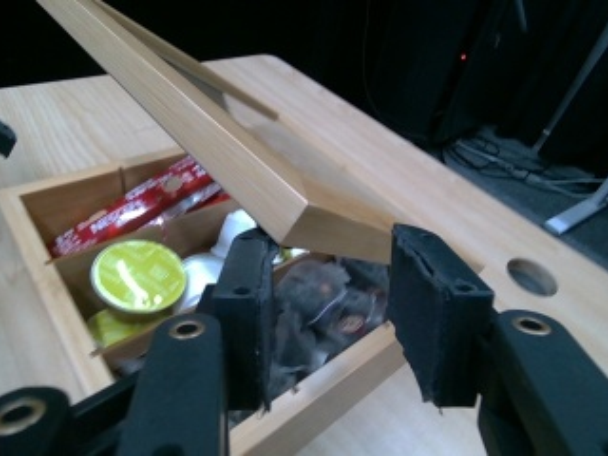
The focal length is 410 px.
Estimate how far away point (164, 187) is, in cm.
30.6
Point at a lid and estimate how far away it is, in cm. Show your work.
Pixel: (137, 270)
Edge pixels: (92, 276), (185, 276)
Apparent size = 185 - 92 = 93 px
True size ~ 5.1 cm
Distance from the camera = focal length * true size / apparent size = 410 * 5.1 / 93 = 22.5 cm
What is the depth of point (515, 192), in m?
1.711
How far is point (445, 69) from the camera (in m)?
1.516
